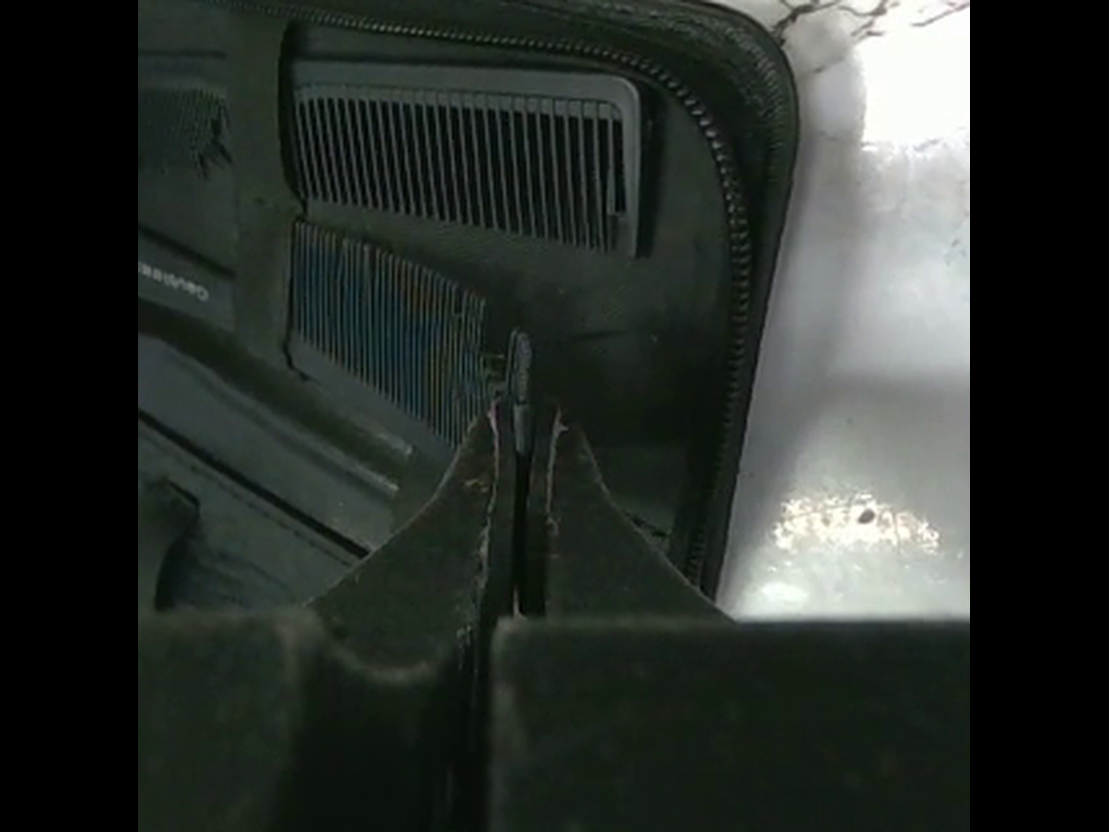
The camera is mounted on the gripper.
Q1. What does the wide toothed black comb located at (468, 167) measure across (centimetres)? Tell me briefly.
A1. Just about 2.7 centimetres.

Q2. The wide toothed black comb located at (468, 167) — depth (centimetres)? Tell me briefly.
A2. Approximately 17.6 centimetres.

